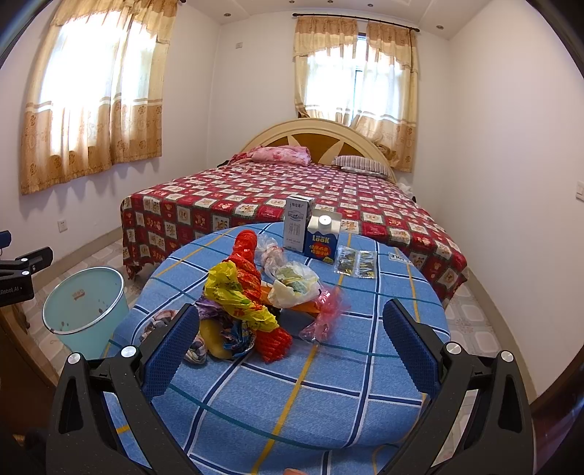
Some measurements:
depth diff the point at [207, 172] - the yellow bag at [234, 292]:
134.2 centimetres.
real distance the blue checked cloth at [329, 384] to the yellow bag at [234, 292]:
15.7 centimetres.
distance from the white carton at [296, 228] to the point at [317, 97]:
246.2 centimetres.
